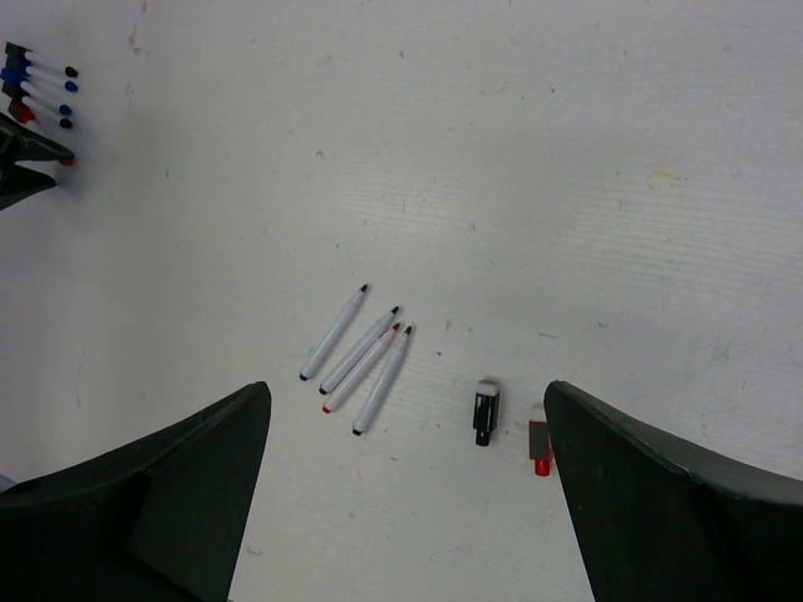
1. How far do the arm's fingertips sit from the white pen at (x=346, y=314)? Give it in meters. Use a full sentence.
Measured from the fingertips, the white pen at (x=346, y=314) is 0.208 m away.
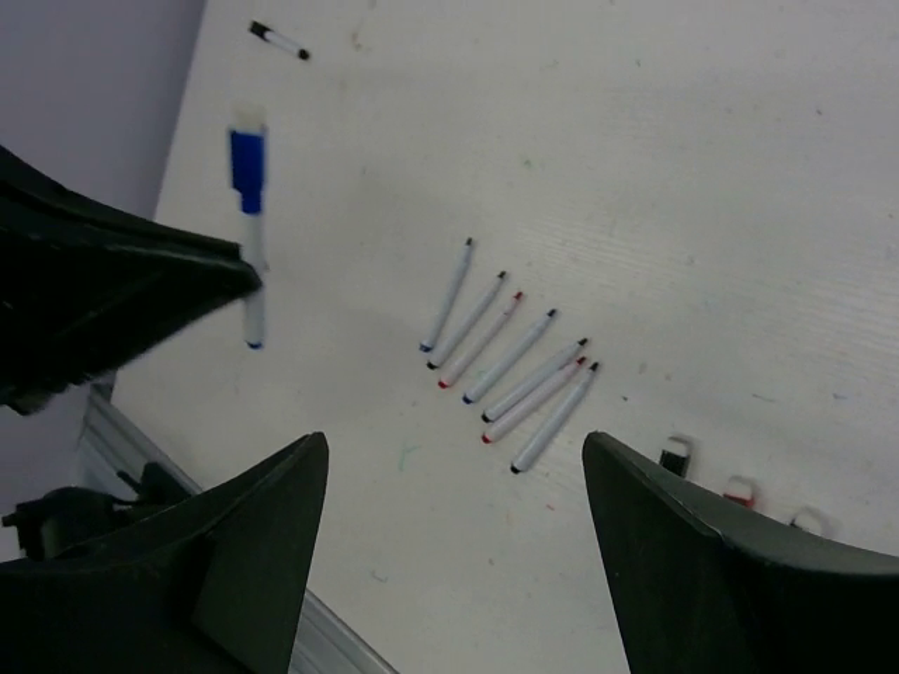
2. How far do the arm's fingertips sit from the pen at (x=551, y=427)? Give it in meters. Use a full sentence.
Measured from the fingertips, the pen at (x=551, y=427) is 0.201 m away.
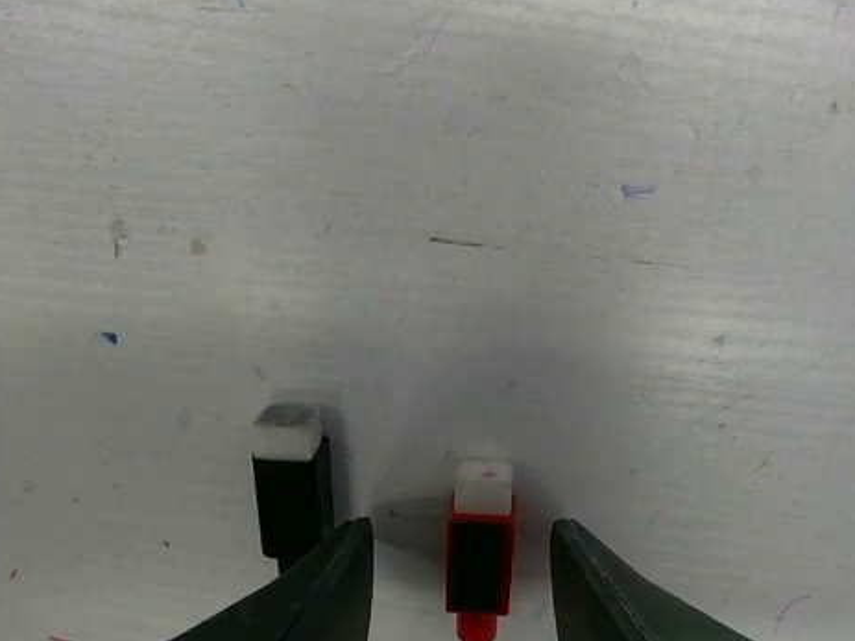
3. How far do the arm's fingertips sit from the small red plastic cap at (x=475, y=627)? Give it in meters. Use a full sentence.
Measured from the fingertips, the small red plastic cap at (x=475, y=627) is 0.027 m away.
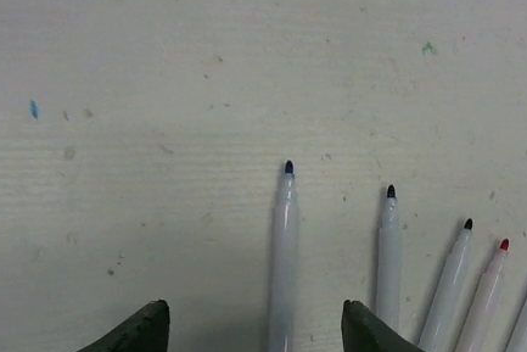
4. How far do the arm's fingertips sit from the pen at (x=285, y=212)? Give it in meters. Use a full sentence.
Measured from the fingertips, the pen at (x=285, y=212) is 0.052 m away.
